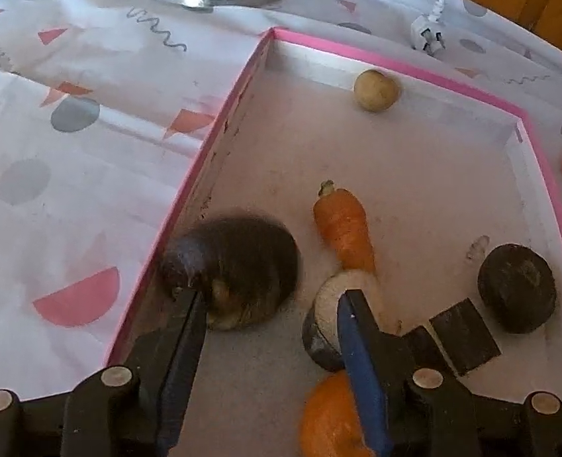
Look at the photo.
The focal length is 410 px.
How far away does the carrot near [343, 227] sit from the point where this was shot (cm)? Round it. Answer: 17
Can you see whether the pink-rimmed tray near [205, 157] or the small tan ball near [376, 91] is farther from the camera? Answer: small tan ball
So is the dark wrinkled fruit near [235, 270] further from the camera than 24 cm, would you say? Answer: no
Can you tell how much farther the camera is from point [60, 6] than from point [304, 287] (cm)? Round it. Answer: 11
I need to know if point [65, 307] is closer than 28 cm to the camera. Answer: yes
At what distance from the camera does point [276, 238] appear (cm)? Round it. Answer: 15
Please estimate how far the dark wrinkled fruit near [235, 270] lies from point [276, 238]. Report lengths in cm. Round it. Answer: 2
